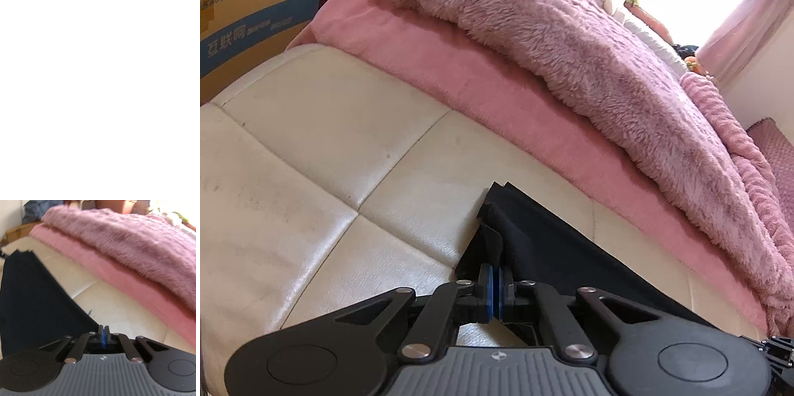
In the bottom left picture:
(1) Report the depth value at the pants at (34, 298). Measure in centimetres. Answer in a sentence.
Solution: The pants at (34, 298) sits 22 cm from the camera.
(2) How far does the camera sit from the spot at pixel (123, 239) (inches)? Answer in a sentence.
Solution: The spot at pixel (123, 239) appears at a camera distance of 11 in.
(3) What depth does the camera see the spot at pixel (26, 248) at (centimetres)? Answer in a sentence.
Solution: The spot at pixel (26, 248) is at a depth of 40 cm.
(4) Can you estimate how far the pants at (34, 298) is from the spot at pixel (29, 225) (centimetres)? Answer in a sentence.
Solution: In the real scene, the spot at pixel (29, 225) and the pants at (34, 298) are separated by 126 cm, point to point.
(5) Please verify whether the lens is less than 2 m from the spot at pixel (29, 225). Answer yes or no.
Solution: Yes.
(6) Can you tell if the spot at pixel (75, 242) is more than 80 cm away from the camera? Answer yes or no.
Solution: No.
